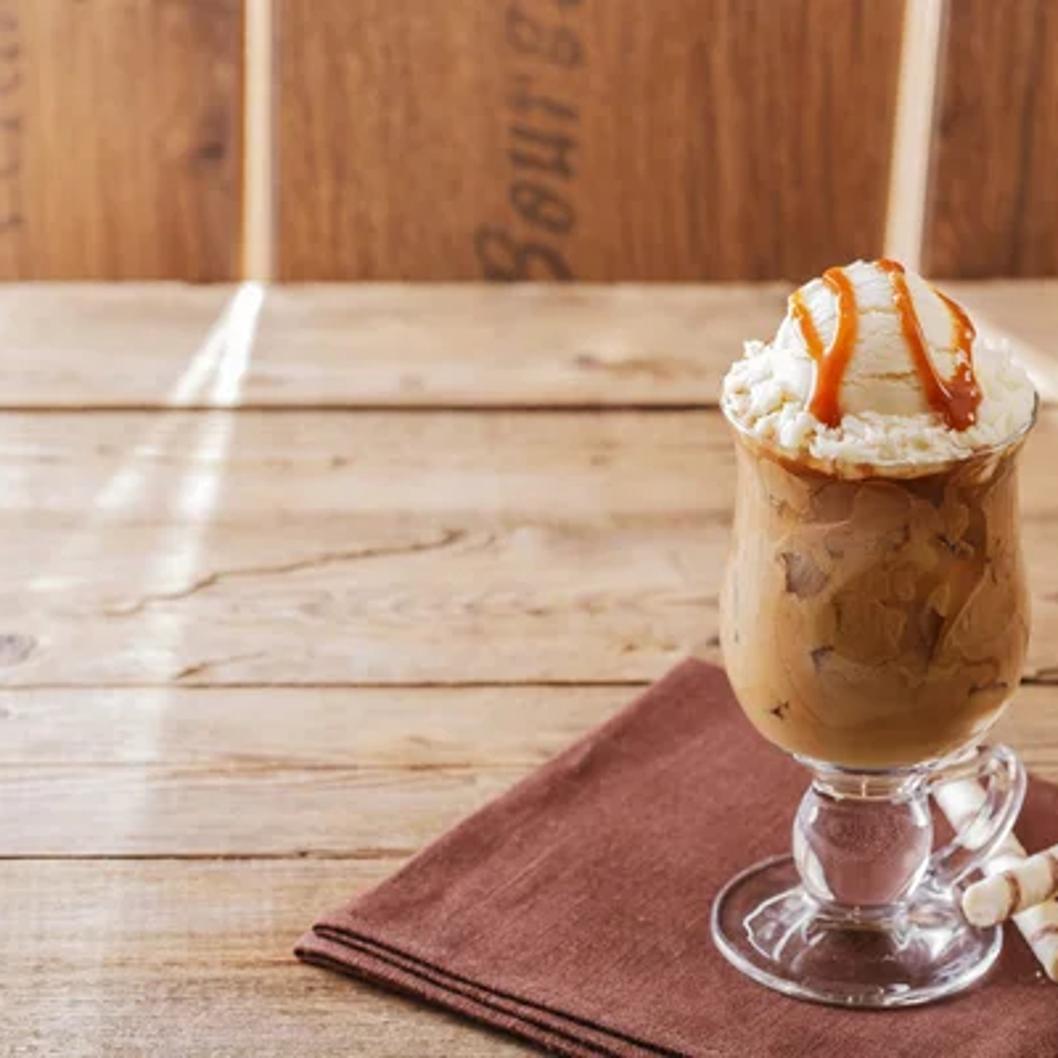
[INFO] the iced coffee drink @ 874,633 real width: 3.0 inches
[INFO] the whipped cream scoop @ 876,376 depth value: 35.2 inches
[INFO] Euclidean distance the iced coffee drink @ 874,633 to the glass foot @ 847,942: 3.8 inches
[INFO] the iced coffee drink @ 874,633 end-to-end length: 7.2 inches
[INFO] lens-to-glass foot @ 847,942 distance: 37.4 inches
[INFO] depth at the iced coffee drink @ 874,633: 35.3 inches
